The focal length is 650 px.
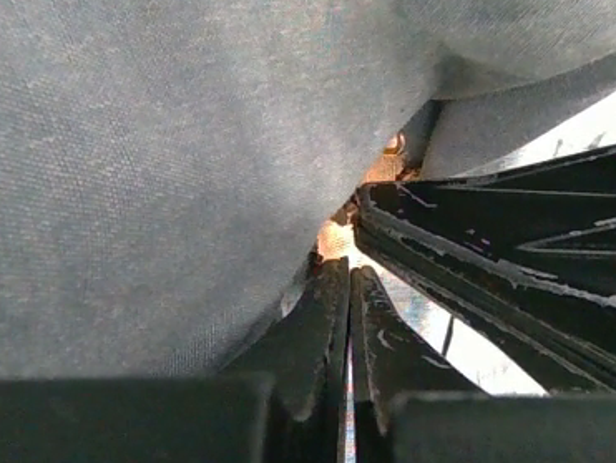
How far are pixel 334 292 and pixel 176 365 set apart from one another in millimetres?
29

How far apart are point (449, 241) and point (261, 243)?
39 mm

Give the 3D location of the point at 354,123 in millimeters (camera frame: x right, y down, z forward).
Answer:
(10, -22, 133)

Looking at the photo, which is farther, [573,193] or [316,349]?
[573,193]

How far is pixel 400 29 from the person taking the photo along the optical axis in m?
0.120

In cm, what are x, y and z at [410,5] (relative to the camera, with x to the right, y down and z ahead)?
(1.9, -4.1, 11.4)

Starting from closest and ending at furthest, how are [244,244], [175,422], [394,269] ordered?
[175,422]
[244,244]
[394,269]

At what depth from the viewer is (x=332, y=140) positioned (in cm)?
13.0

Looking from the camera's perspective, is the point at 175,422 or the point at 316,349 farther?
the point at 316,349

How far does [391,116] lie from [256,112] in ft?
0.130

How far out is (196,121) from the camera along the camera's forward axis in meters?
0.102

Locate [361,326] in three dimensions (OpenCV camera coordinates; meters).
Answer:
(0.008, 0.015, 0.103)

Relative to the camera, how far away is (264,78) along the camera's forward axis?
109 mm

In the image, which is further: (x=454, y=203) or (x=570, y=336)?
(x=454, y=203)

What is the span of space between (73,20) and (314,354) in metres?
0.053

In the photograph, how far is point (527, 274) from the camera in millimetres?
123

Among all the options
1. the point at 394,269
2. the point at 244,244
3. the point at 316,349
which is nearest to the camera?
the point at 316,349

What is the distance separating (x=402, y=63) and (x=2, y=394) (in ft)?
0.352

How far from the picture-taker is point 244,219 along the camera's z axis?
0.378ft

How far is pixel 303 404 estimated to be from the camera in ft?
0.225

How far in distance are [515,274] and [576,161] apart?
3.9 centimetres

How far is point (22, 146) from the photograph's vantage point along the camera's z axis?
8.2 cm

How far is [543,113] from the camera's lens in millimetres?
144
